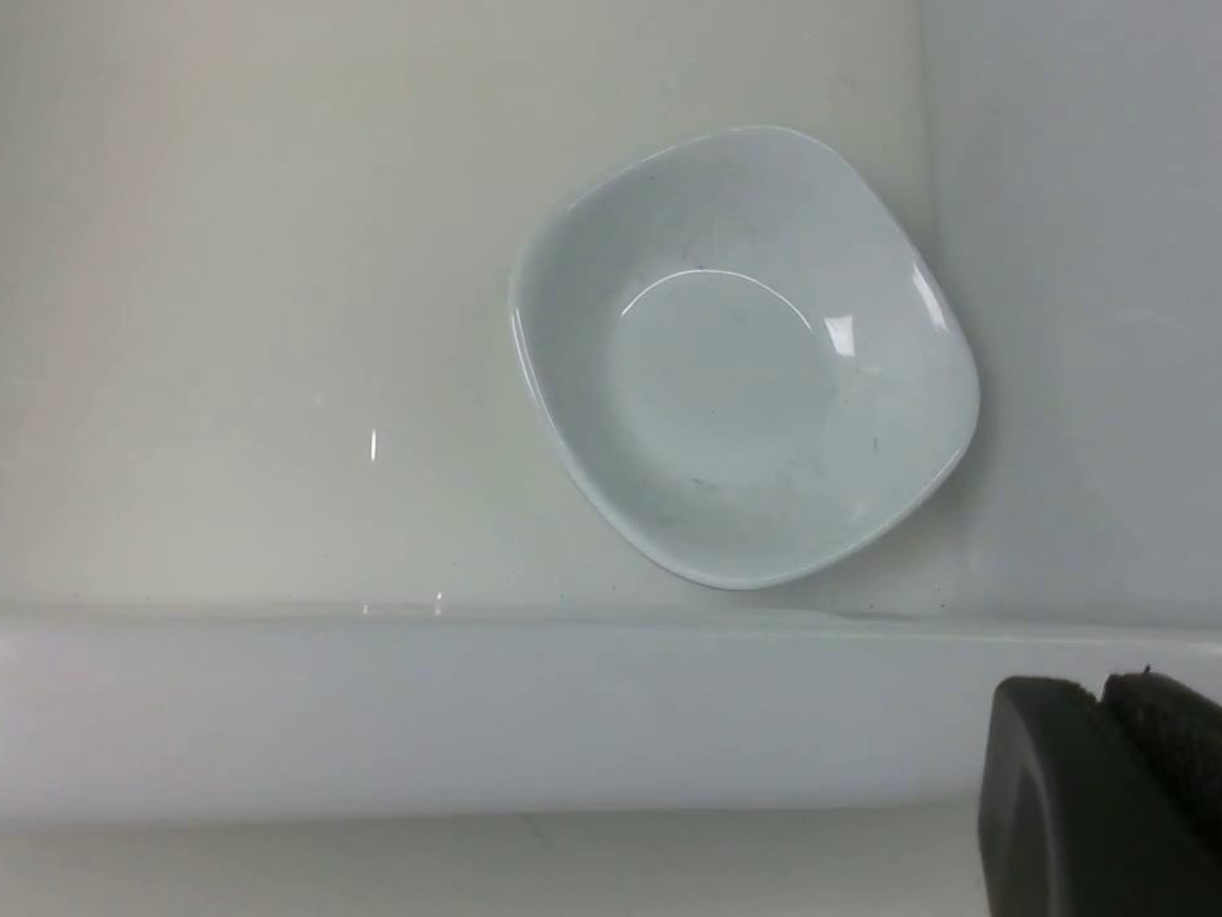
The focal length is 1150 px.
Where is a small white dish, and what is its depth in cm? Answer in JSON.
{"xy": [746, 352], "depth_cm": 35.6}
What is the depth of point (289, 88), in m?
0.34
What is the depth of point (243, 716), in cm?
16.5
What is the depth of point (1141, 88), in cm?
29.0
